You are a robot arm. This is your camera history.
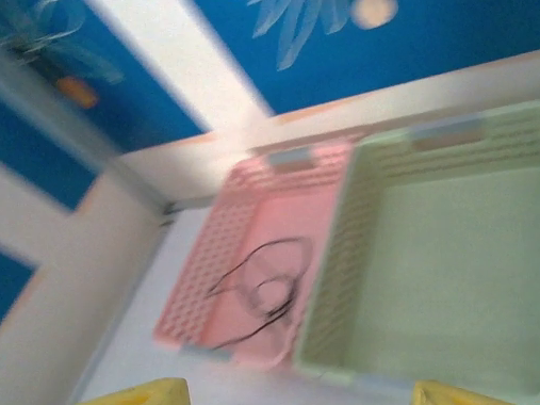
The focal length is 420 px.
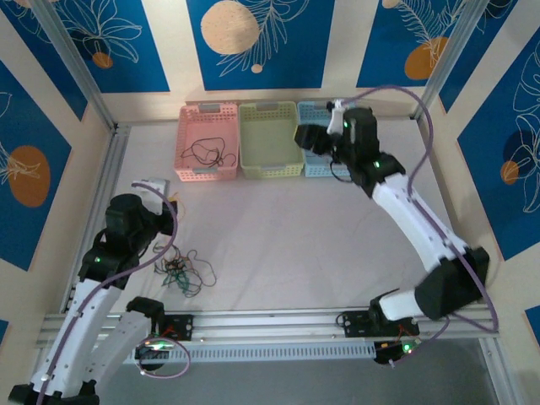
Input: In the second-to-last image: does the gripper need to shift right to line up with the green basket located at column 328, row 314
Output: yes
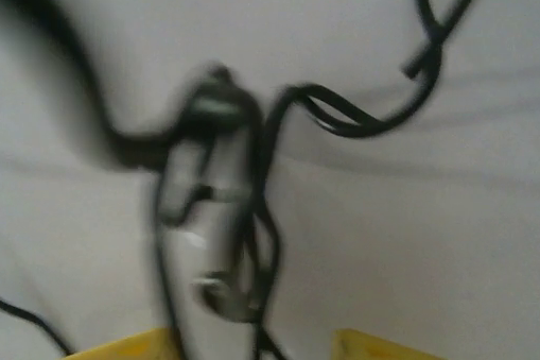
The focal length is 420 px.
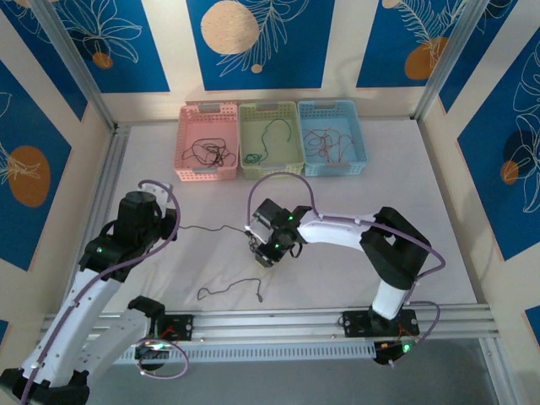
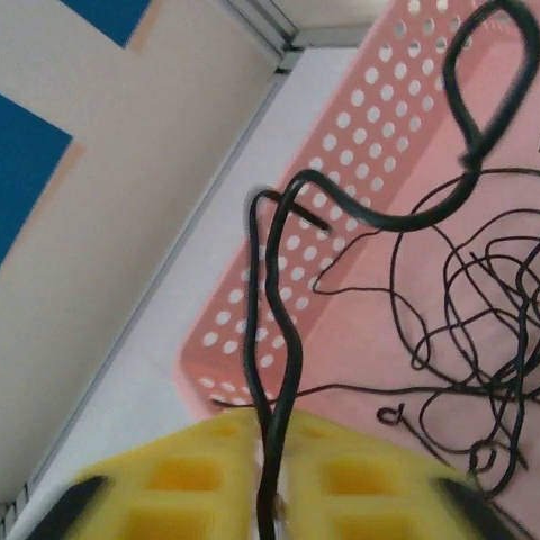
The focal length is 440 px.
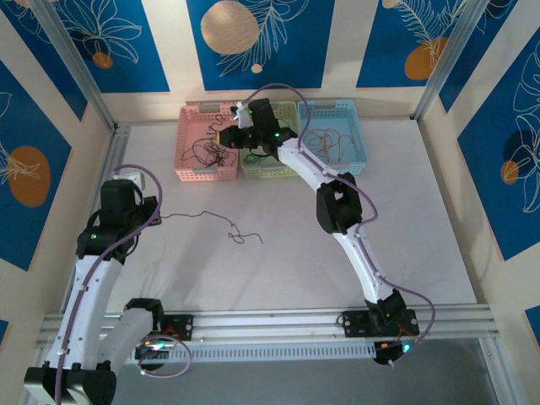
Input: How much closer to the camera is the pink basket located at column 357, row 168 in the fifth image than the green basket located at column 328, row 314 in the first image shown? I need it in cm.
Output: 16.2
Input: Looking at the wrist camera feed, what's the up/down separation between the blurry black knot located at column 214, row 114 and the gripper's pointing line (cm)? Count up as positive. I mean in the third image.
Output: 4.6
